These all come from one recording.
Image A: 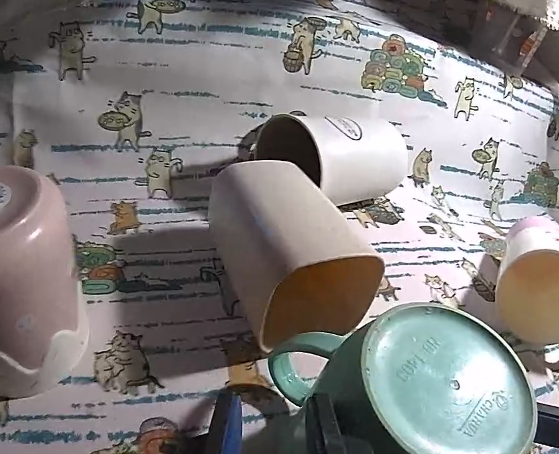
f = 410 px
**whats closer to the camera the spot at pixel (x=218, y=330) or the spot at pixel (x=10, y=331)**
The spot at pixel (x=10, y=331), by the look of it.

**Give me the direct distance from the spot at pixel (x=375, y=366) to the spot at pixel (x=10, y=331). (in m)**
approx 0.146 m

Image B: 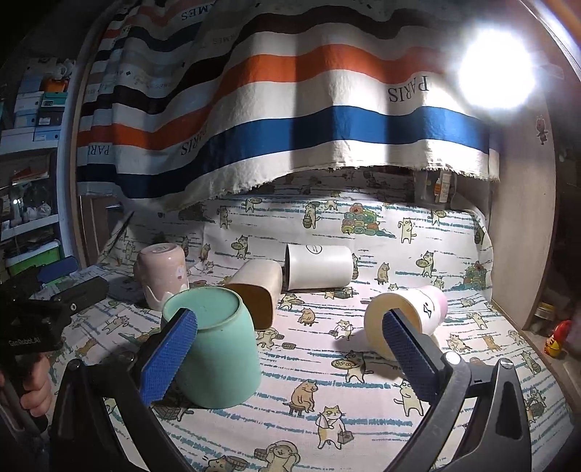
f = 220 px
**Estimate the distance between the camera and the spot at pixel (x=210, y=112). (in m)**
It's 0.369 m away.

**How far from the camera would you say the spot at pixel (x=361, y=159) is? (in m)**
I'd estimate 0.357 m.

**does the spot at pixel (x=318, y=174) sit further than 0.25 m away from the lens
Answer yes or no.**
yes

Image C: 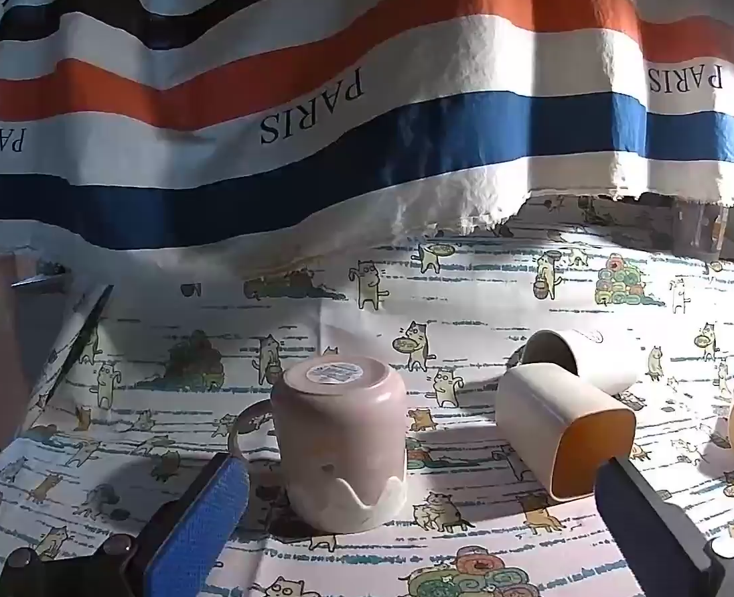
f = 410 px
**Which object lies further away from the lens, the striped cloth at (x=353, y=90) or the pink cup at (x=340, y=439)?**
I'd go with the striped cloth.

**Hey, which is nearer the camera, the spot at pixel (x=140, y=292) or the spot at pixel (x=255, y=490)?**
The spot at pixel (x=255, y=490), by the look of it.

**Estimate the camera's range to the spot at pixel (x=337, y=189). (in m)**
Somewhere near 0.334 m.

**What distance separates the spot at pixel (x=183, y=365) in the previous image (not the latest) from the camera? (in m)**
The spot at pixel (x=183, y=365) in the previous image (not the latest) sits about 0.139 m away.

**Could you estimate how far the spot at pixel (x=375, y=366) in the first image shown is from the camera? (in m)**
Maybe 0.119 m.

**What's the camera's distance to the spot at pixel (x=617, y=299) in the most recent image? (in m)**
I'd estimate 0.422 m.

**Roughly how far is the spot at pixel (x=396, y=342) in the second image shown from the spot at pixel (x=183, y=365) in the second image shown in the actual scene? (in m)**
Roughly 0.148 m in a straight line.

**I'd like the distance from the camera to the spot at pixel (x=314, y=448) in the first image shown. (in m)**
It's roughly 0.093 m from the lens.

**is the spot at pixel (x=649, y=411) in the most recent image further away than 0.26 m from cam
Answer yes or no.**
yes

